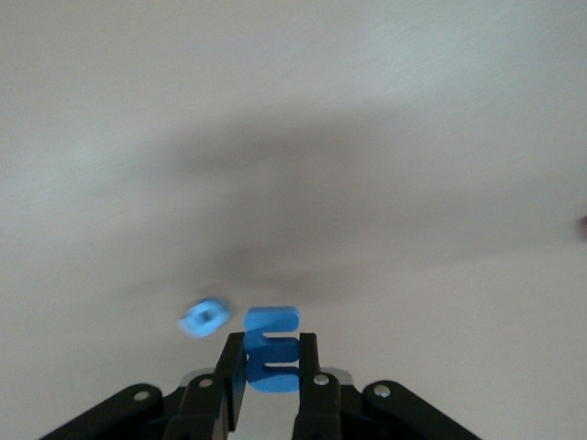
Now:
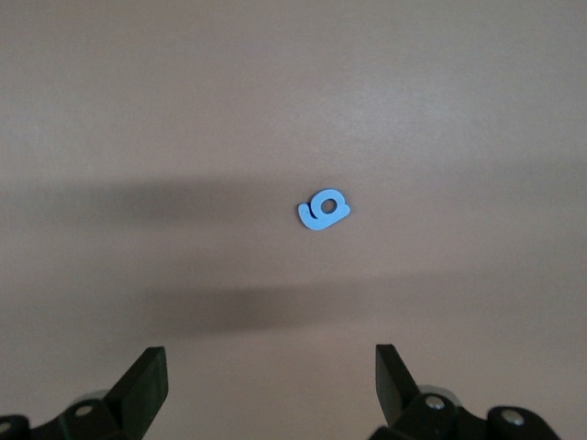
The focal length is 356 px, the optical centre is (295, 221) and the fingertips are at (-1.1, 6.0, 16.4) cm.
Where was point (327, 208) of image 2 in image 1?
[209, 316]
